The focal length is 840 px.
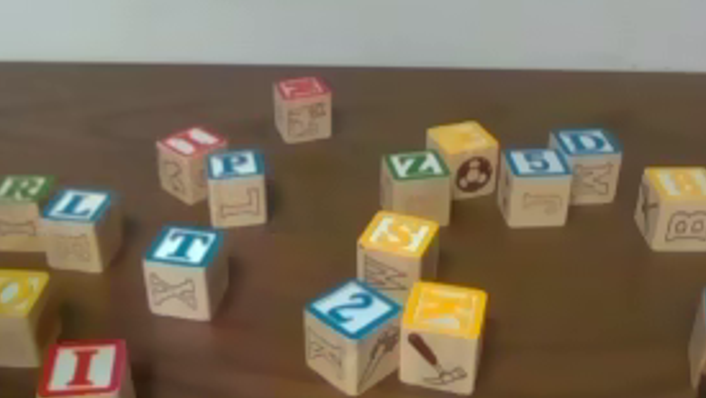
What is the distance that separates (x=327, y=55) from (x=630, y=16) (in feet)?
0.69

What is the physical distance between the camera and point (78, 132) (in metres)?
0.53

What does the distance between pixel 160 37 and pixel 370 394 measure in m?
0.38

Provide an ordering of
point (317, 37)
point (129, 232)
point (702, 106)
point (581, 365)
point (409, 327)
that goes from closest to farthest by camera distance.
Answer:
point (409, 327)
point (581, 365)
point (129, 232)
point (702, 106)
point (317, 37)

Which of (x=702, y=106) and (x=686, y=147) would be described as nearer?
(x=686, y=147)

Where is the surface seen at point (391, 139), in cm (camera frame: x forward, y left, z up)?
(51.9, -2.2, 3.6)

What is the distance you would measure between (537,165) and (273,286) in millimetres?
148

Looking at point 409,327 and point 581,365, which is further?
point 581,365

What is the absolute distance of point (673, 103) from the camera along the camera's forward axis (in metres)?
0.56

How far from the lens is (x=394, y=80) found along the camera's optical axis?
0.59m

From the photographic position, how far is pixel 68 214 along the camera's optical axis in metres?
0.39

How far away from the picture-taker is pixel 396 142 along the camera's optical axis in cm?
51.5

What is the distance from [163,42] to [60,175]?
175 mm

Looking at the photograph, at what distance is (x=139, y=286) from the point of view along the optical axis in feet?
1.29

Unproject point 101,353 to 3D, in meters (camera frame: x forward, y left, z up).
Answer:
(0.307, 0.096, -0.058)

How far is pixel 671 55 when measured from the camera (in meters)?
0.60

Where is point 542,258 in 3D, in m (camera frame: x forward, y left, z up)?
(0.418, -0.091, -0.029)

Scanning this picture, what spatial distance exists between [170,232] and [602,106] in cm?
31.5

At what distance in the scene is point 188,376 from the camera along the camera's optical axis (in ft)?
1.12

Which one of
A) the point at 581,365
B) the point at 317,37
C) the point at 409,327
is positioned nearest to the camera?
the point at 409,327

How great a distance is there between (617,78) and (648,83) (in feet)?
0.07

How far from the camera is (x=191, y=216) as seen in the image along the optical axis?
1.464 feet

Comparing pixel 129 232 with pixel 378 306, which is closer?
pixel 378 306
